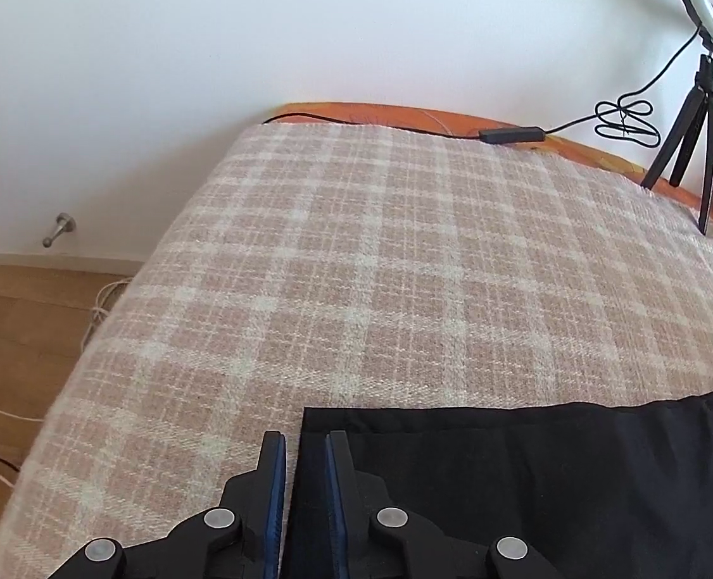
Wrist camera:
### Figure out whether the spot at pixel (73, 319) or the spot at pixel (477, 214) is nearer the camera.
spot at pixel (477, 214)

### How far does the camera sit from the spot at pixel (381, 216)? (Unit: cm) Digits only.
24.9

### How far is the spot at pixel (143, 574) from where the picture was taken? (Unit: cm) Digits only.
5.2

